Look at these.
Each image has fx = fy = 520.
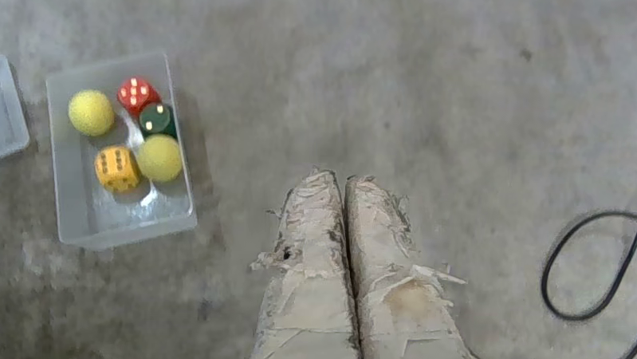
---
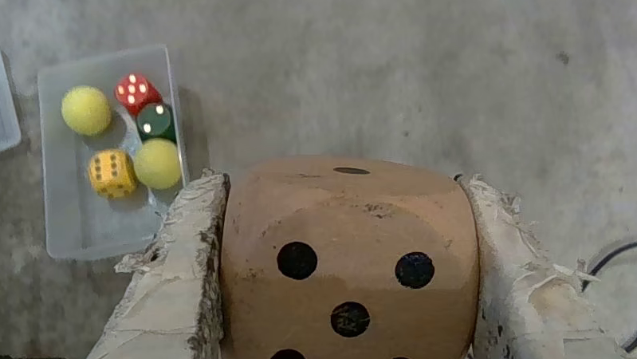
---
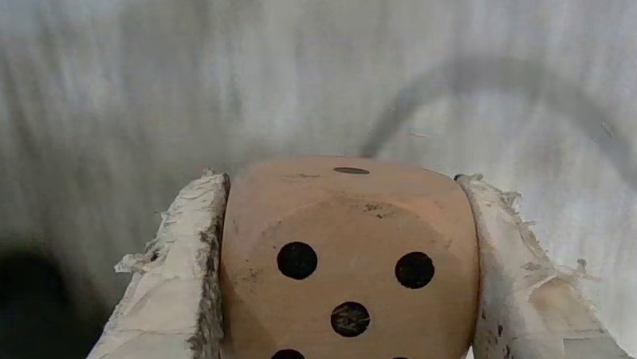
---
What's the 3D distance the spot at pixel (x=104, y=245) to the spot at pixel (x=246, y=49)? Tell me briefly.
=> Around 25.2 cm, point to point.
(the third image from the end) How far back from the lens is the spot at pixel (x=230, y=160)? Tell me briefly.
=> The spot at pixel (x=230, y=160) sits about 77.1 cm away.
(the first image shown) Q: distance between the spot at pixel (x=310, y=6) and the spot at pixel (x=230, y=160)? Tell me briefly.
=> Just about 30.5 cm.
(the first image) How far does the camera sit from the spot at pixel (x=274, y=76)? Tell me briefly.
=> It's about 82.9 cm away.
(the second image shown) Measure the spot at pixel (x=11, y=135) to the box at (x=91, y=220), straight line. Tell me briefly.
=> It's about 18.3 cm.
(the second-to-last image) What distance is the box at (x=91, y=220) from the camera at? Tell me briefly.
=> Close to 68.7 cm.
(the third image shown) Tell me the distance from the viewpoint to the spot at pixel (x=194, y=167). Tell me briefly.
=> 51.2 cm or so.
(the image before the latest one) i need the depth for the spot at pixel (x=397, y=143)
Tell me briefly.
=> Depth: 72.2 cm.
